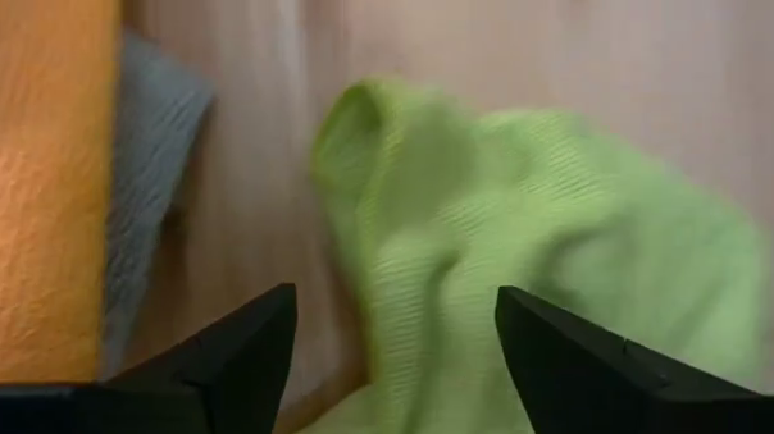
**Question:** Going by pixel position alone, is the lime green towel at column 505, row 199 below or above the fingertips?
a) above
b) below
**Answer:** a

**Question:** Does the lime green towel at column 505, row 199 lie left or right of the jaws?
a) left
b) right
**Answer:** b

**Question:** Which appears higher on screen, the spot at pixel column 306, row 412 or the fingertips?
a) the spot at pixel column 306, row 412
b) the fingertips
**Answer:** b

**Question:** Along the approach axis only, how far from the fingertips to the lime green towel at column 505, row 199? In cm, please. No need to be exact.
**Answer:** 3cm

